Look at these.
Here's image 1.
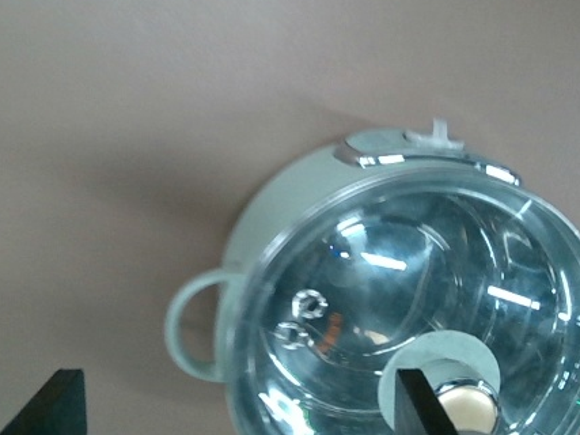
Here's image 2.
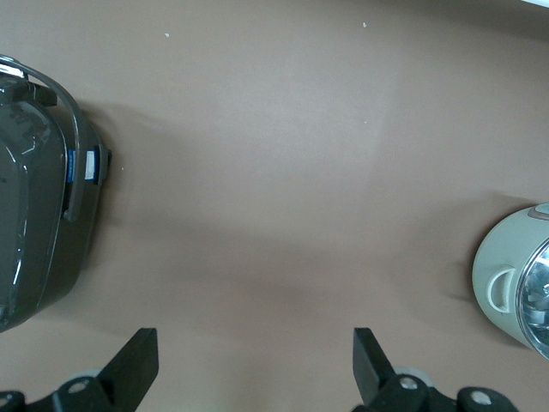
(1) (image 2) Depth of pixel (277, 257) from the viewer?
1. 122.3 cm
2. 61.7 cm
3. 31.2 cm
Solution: 2
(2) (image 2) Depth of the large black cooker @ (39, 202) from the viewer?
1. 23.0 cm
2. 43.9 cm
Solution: 2
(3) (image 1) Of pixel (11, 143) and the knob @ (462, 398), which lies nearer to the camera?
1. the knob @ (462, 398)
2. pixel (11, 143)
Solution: 1
